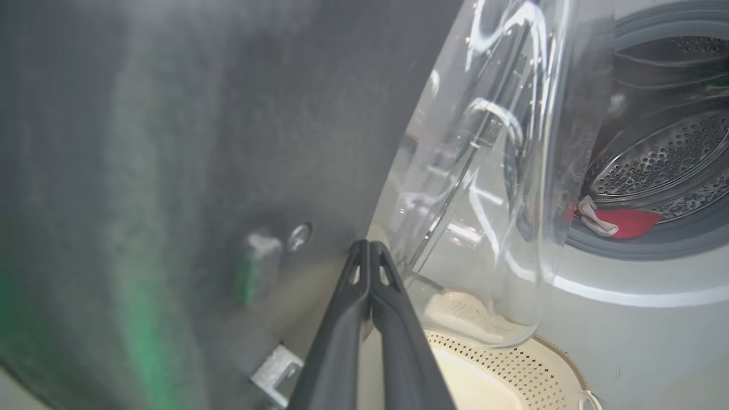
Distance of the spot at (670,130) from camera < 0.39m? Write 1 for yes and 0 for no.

0

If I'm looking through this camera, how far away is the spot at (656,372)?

Maybe 0.399m.

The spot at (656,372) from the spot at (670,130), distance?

Around 0.441m.

